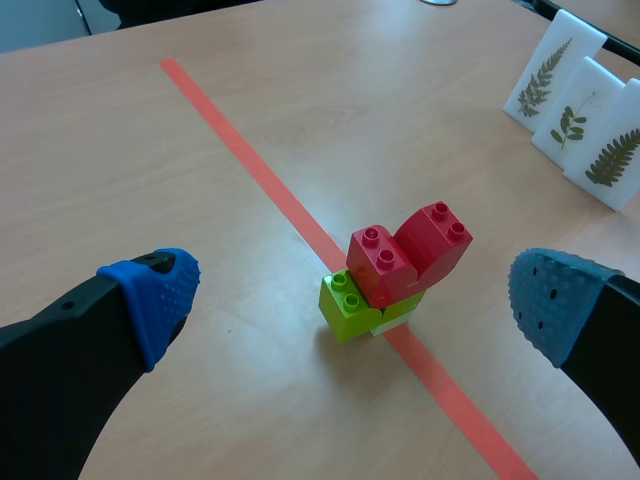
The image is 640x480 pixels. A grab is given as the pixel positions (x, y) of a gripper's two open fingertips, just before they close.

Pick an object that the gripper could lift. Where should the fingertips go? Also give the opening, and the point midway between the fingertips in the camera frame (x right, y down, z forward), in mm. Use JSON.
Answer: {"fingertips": [[365, 219], [423, 305]], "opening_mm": 64, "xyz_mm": [40, 7, 228]}

